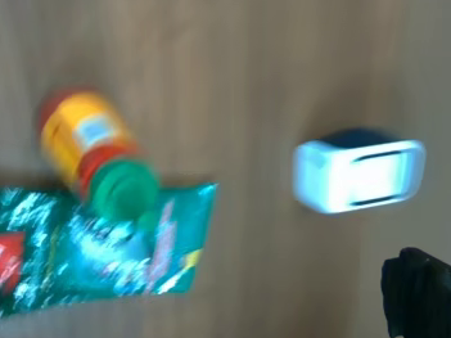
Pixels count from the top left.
> If this photo were rotated a quarter turn anticlockwise, which part would the barcode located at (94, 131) end up in, top or bottom?
A. bottom B. top
A
> Of the gripper's left or right sides in the wrist camera view, which one has the packet located at (71, 257)?
A. right B. left
B
> Which image half, left or right, should the arm drop a lid in so it shares a side with the barcode?
A. left B. right
A
